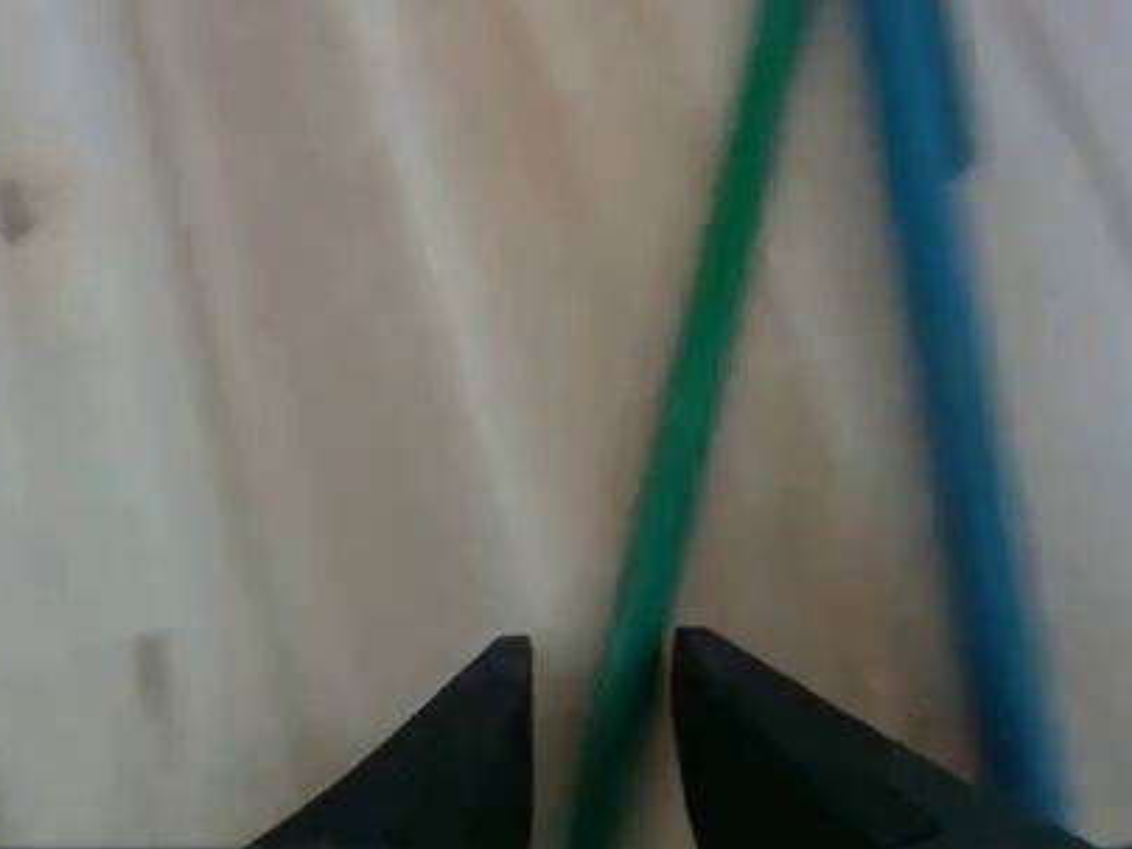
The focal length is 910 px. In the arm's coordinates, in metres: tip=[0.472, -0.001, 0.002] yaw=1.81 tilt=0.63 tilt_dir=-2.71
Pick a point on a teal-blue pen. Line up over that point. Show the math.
Teal-blue pen: pixel (954, 365)
Where the gripper would land: (597, 671)
Error right in the image ≈ 0.046 m
Error up in the image ≈ 0.037 m
Image right, in the arm's axes = (cos(yaw), sin(yaw)) = (cos(1.81), sin(1.81)) = (-0.237, 0.972)
Image up, in the arm's axes = (-sin(yaw), cos(yaw)) = (-0.972, -0.237)
Move = error right * image right + error up * image up = 0.046 * (-0.237, 0.972) + 0.037 * (-0.972, -0.237) = (-0.047, 0.036) m
Target = tip + move = (0.472, -0.001) + (-0.047, 0.036) = (0.425, 0.035) m
Length of the move = sqrt((-0.047)^2 + 0.036^2) = 0.059 m
Already lined up (within 0.02 m)? 0.059 >= 0.02, so no
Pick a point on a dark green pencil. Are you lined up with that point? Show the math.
Dark green pencil: pixel (687, 480)
Where the gripper would land: (597, 671)
Error right in the image ≈ 0.012 m
Error up in the image ≈ 0.024 m
Image right, in the arm's axes = (cos(yaw), sin(yaw)) = (cos(1.81), sin(1.81)) = (-0.237, 0.972)
Image up, in the arm's axes = (-sin(yaw), cos(yaw)) = (-0.972, -0.237)
Move = error right * image right + error up * image up = 0.012 * (-0.237, 0.972) + 0.024 * (-0.972, -0.237) = (-0.026, 0.006) m
Target = tip + move = (0.472, -0.001) + (-0.026, 0.006) = (0.446, 0.005) m
Length of the move = sqrt((-0.026)^2 + 0.006^2) = 0.027 m
Lined up (within 0.02 m)? 0.027 >= 0.02, so no
